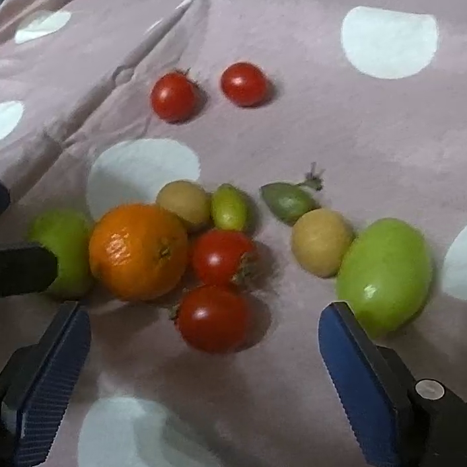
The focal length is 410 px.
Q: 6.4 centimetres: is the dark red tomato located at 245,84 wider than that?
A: No.
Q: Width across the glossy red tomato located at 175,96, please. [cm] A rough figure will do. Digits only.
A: 3
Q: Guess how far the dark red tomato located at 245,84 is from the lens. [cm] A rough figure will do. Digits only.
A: 24
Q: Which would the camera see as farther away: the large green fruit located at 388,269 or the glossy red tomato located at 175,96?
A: glossy red tomato
